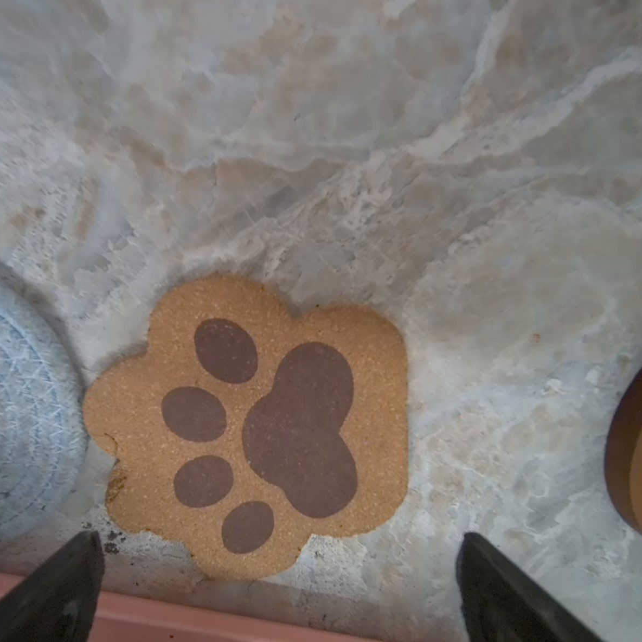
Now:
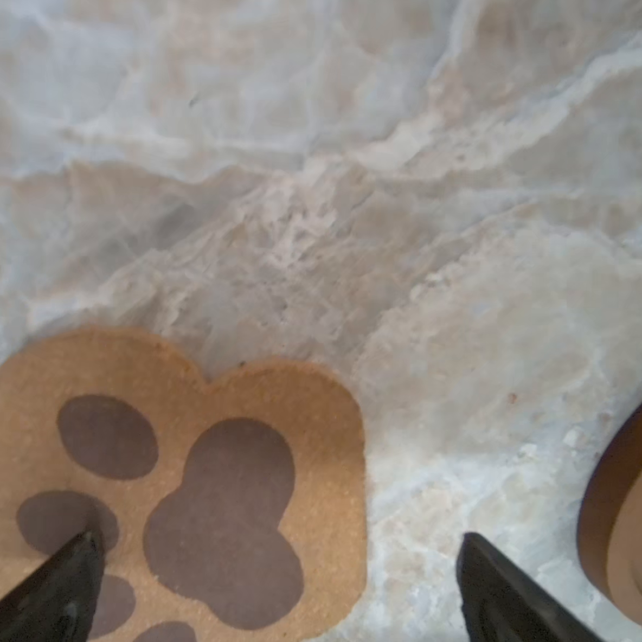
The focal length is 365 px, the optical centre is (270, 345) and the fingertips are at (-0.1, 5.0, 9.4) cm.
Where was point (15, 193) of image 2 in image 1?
[182, 181]
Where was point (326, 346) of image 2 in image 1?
[383, 288]
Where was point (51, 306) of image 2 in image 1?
[198, 256]
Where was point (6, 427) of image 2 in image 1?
[163, 338]
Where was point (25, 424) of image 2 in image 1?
[174, 337]
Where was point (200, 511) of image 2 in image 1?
[283, 413]
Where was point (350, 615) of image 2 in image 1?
[395, 517]
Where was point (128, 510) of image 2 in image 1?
[234, 406]
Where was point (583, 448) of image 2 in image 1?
[604, 386]
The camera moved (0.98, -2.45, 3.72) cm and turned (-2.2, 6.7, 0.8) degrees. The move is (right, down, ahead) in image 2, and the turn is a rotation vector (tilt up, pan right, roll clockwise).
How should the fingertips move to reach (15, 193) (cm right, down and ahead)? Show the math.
Same point in image 1: (182, 181)
Lens distortion: small
With the camera's turn undone = (182, 181) rotated by (2.2, -6.7, -0.8) degrees = (131, 159)
Shift in x = 131 - 15 = 116 px
Pixels from centre = 131 - 270 = -139 px
Depth = (focal length * move right - pixels from centre * move ahead) / shift = (365 * 0.98 - (-139) * 3.72) / 116 = (357.7 - (-517.08)) / 116 = 874.78 / 116 = 7.5 cm
Right of the camera = (x - centre x) * depth / focal length = (15 - 270) * 7.5 / 365 = -5.2 cm
Down from the camera = (y - centre y) * depth / focal length = (193 - 345) * 7.5 / 365 = -3.1 cm
Offset = (right, down, depth) - fingertips = (-5.2, -3.1, 7.5) - (-0.1, 5.0, 9.4) = (-5.1, -8.1, -1.9) cm
Between the fingers? no
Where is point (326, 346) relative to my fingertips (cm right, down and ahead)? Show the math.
Same point in image 1: (383, 288)
Lens distortion: small
With the camera's turn undone = (383, 288) rotated by (2.2, -6.7, -0.8) degrees = (337, 274)
Shift in y = 274 - 346 = -72 px
Pixels from centre = 274 - 345 = -71 px
Depth = (focal length * move down - pixels from centre * move ahead) / shift = (365 * (-2.45) - (-71) * 3.72) / (-72) = (-894.25 - (-264.12)) / (-72) = -630.13 / (-72) = 8.8 cm
Right of the camera = (x - centre x) * depth / focal length = (326 - 270) * 8.8 / 365 = 1.4 cm
Down from the camera = (y - centre y) * depth / focal length = (346 - 345) * 8.8 / 365 = 0.0 cm
Offset = (right, down, depth) - fingertips = (1.4, 0.0, 8.8) - (-0.1, 5.0, 9.4) = (1.5, -5.0, -0.6) cm
Between the fingers? no
